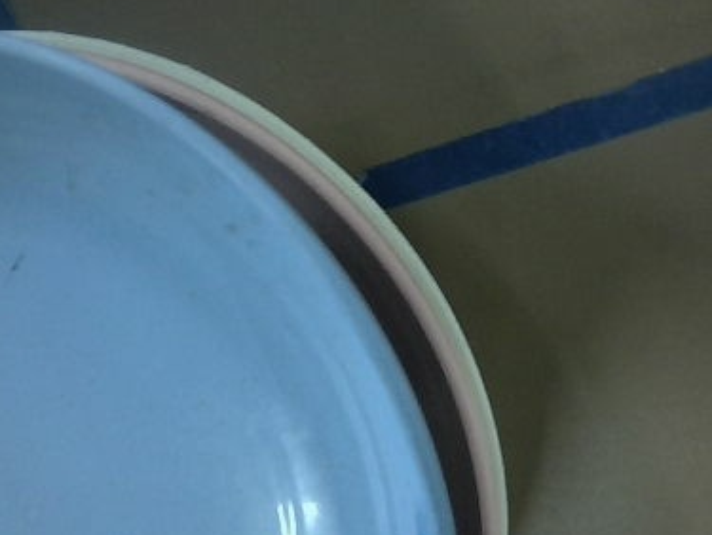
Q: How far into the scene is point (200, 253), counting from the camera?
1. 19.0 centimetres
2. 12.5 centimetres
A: 1
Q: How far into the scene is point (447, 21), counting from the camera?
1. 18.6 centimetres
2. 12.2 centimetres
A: 1
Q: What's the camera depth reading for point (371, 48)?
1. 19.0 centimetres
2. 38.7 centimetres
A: 1
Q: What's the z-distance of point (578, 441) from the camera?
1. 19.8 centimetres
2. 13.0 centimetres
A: 1
